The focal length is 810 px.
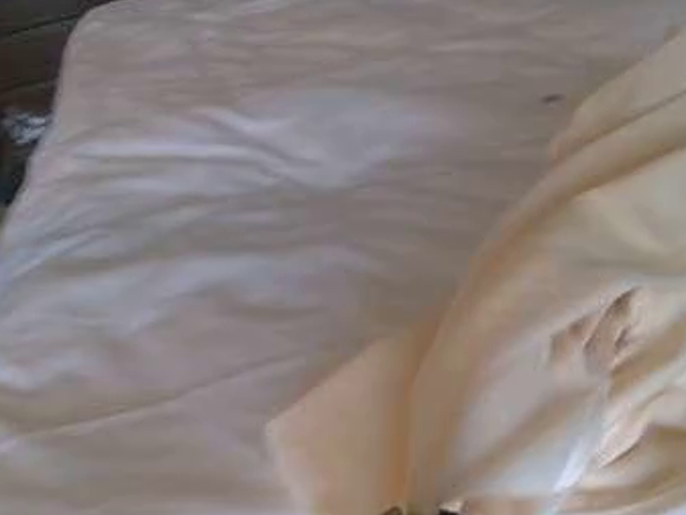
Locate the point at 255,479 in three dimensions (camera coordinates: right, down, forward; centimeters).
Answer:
(-3.4, 8.5, 30.2)

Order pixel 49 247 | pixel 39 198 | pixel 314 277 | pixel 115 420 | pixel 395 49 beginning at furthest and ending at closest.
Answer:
pixel 395 49 → pixel 39 198 → pixel 49 247 → pixel 314 277 → pixel 115 420

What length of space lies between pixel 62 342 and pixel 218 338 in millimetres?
86

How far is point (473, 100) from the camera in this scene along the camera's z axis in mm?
655

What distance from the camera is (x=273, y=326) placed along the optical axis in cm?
38.9

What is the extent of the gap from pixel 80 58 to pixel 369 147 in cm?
78.3

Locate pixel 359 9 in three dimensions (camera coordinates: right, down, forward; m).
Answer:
(0.023, -0.326, 1.107)

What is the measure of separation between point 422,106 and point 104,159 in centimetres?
27.2

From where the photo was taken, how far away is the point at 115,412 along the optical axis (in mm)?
355

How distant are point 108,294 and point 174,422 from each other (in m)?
0.128

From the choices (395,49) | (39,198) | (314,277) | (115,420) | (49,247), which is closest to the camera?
(115,420)

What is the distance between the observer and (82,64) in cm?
119.3

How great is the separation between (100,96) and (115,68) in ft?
0.580

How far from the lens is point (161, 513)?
29.3 centimetres

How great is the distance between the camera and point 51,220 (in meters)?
0.607

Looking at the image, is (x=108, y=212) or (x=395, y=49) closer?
(x=108, y=212)

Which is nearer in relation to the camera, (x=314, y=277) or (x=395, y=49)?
(x=314, y=277)

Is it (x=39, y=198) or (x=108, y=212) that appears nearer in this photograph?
(x=108, y=212)

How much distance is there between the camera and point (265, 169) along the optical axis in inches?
24.61

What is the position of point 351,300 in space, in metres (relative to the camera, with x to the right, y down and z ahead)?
(0.004, 0.022, 0.400)

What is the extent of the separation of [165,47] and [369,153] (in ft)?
2.112

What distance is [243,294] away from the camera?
0.420 m

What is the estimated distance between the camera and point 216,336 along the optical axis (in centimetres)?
39.1
